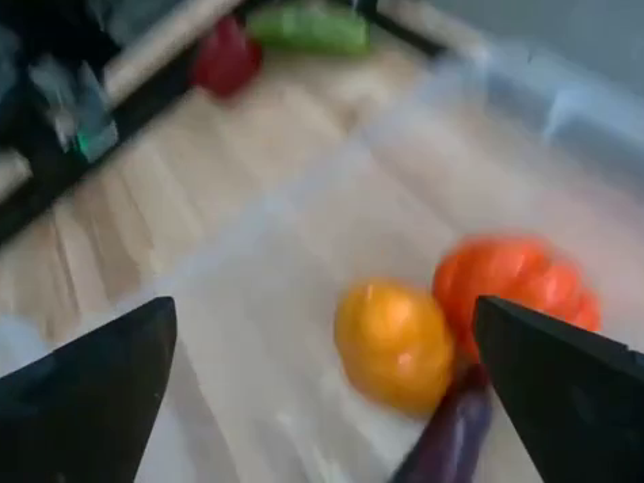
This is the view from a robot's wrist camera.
What left-right shift would put the TCP in line with the pepper? Use metres. No need to be exact. 0.09 to the right
The orange fruit sits on which side of the fingers, left or right? right
What is the remaining forward travel for the fingers to reach the orange fruit? Use metres. No need to be exact. Digits only. 0.09
What does the arm have to do, in the gripper's frame, to bring its fingertips to the eggplant? Use metres. No need to be exact. 0.07 to the right, 0.12 down, 0.09 forward
if the hand moves 0.2 metres straight ahead, does it still fall short of the pepper
Return a boolean. false
